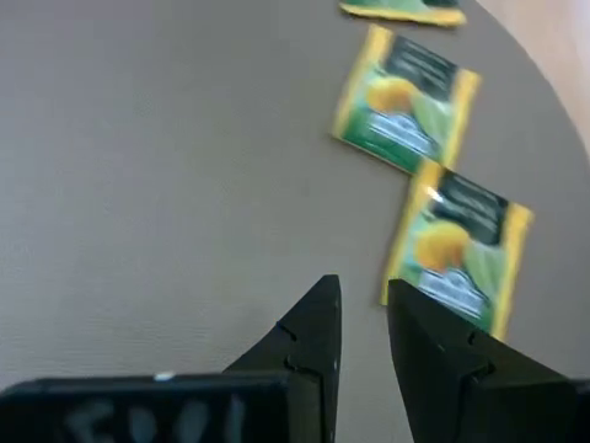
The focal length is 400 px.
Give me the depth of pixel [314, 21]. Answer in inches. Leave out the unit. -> 8.1
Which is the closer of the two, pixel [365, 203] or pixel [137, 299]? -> pixel [137, 299]
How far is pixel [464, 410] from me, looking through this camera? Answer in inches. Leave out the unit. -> 2.3
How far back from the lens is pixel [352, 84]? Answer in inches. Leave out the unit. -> 7.8
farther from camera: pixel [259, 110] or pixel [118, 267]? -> pixel [259, 110]
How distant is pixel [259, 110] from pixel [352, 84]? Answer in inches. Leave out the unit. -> 2.0
